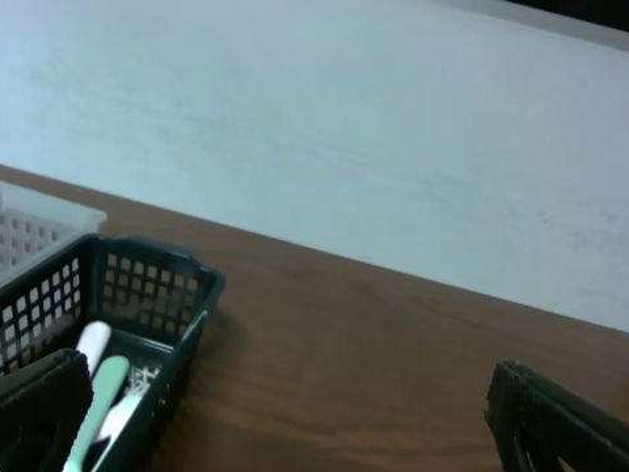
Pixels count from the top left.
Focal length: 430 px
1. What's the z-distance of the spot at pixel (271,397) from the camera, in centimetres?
36.5 cm, roughly.
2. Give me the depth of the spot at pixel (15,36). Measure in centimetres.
54.7 cm.
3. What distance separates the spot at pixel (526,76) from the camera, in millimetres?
It's roughly 546 mm from the lens.
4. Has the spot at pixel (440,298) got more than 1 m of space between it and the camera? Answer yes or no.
no
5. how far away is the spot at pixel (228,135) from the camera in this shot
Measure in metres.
Estimated at 0.590 m.
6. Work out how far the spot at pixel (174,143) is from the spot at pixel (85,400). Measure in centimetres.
Approximately 54.9 cm.
